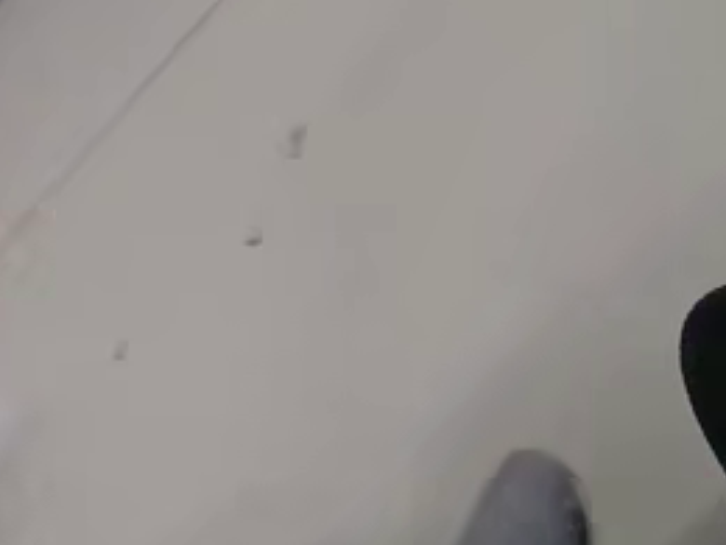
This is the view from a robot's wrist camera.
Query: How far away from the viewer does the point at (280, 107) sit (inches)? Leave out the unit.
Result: 10.1
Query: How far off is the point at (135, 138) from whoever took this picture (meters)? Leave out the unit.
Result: 0.306
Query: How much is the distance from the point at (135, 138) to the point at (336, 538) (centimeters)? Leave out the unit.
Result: 15.8
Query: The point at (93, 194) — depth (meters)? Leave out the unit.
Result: 0.312
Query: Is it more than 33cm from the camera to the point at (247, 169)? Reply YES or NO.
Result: NO
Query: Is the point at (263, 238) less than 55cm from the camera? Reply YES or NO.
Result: YES
